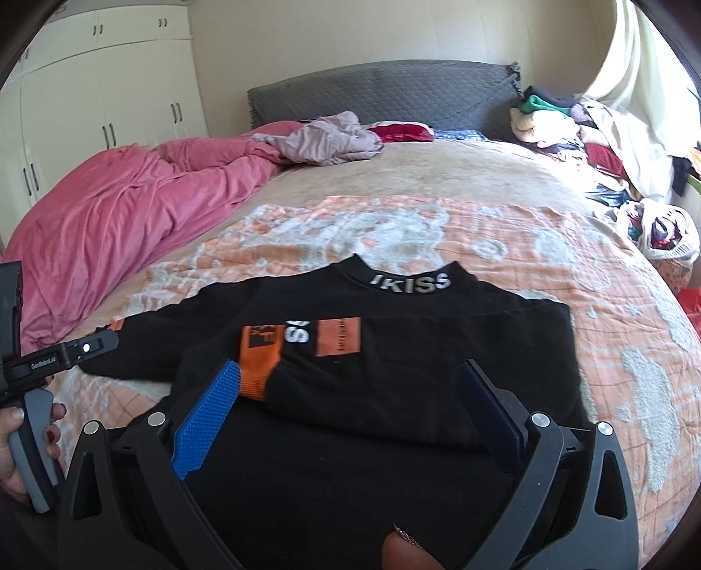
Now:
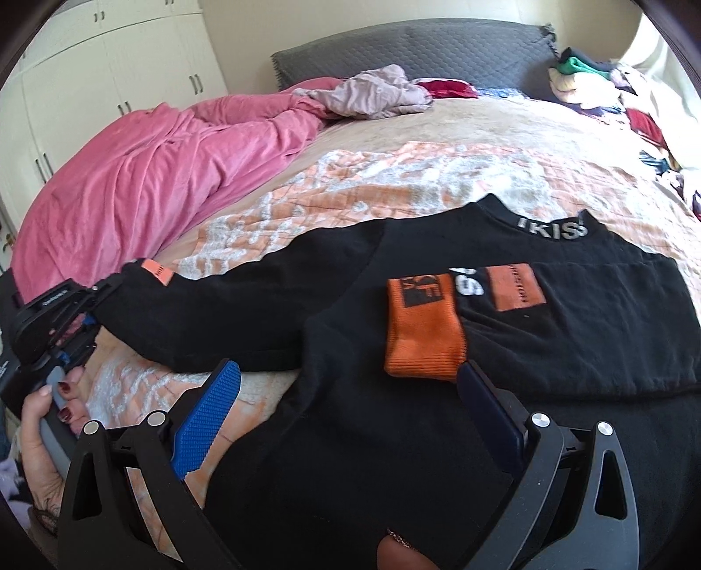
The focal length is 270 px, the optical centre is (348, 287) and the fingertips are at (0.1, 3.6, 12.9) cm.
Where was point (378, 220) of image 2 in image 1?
[260, 278]
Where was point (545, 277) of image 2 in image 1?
[370, 329]
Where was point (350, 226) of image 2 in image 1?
[241, 281]
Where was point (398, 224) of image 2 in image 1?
[271, 282]
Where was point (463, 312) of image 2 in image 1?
[285, 354]
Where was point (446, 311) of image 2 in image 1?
[273, 353]
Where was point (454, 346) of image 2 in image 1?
[261, 378]
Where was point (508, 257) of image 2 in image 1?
[346, 311]
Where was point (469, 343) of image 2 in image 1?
[271, 377]
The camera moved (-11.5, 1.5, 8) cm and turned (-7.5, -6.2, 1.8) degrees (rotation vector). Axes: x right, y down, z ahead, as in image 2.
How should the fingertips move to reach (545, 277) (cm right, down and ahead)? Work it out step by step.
Match in image 1: (370, 329)
Lens distortion: too large to triangulate
Depth ≈ 18.4 cm
Right of the camera ≈ 16.7 cm
Down from the camera ≈ -0.9 cm
From the fingertips = (right, down, depth) - fingertips = (16.7, -0.9, 18.4) - (0.1, 3.6, 12.9) = (16.6, -4.5, 5.5) cm
Is that point where the fingertips would close? no
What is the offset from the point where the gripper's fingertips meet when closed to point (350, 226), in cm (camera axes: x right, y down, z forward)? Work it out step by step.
Match in image 1: (241, 281)
Lens distortion: too large to triangulate
Depth ≈ 28.7 cm
Right of the camera ≈ 0.2 cm
Down from the camera ≈ -6.7 cm
From the fingertips = (right, down, depth) - fingertips = (0.2, -6.7, 28.7) - (0.1, 3.6, 12.9) = (0.1, -10.3, 15.8) cm
Is that point where the fingertips would close? no
